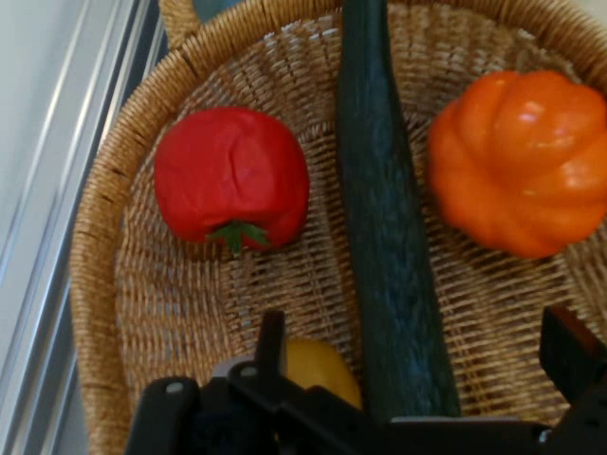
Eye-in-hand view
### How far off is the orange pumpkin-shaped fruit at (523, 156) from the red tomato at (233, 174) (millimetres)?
125 millimetres

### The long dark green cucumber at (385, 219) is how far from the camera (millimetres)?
It's 249 millimetres away.

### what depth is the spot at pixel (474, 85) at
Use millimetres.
I'd say 246 millimetres.

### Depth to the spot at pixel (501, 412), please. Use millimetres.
Maybe 265 millimetres.

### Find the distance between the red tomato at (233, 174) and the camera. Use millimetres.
It's roughly 265 millimetres from the lens.

